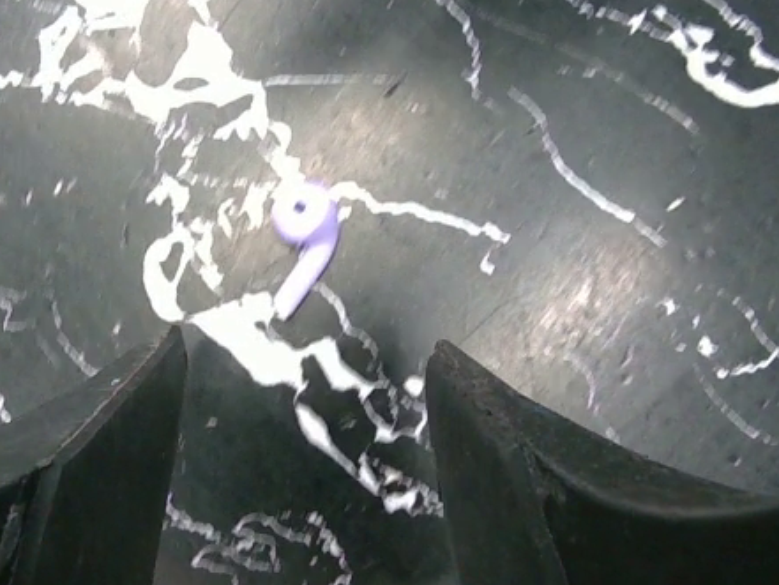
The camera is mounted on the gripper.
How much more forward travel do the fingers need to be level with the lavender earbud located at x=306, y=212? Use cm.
4.0 cm

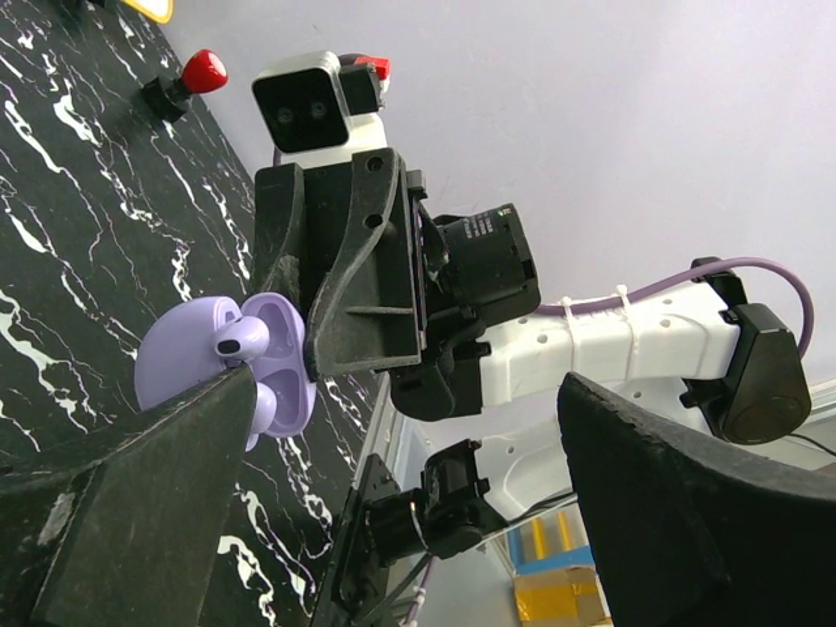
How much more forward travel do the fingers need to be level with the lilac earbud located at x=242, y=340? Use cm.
0.5 cm

